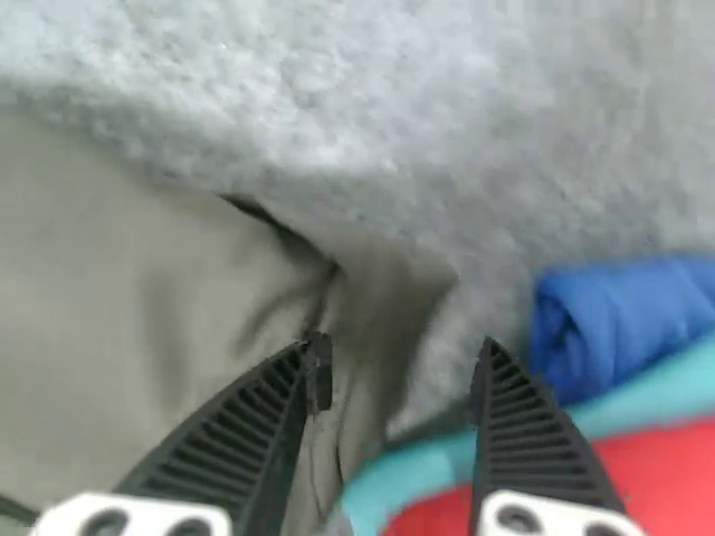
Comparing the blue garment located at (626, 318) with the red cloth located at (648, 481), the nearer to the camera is the red cloth.
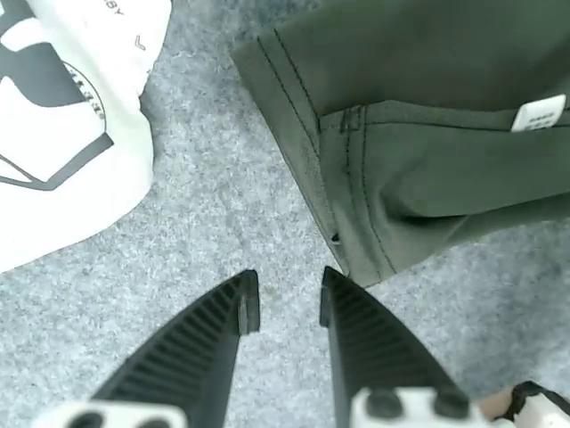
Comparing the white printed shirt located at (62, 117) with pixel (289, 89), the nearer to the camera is the white printed shirt located at (62, 117).
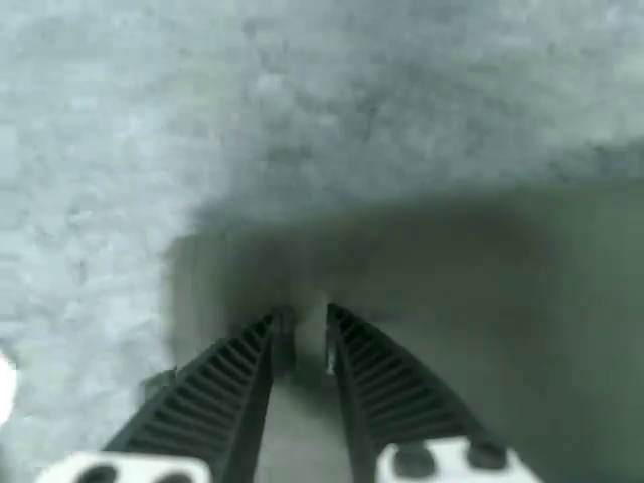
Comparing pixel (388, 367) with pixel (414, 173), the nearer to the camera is pixel (388, 367).
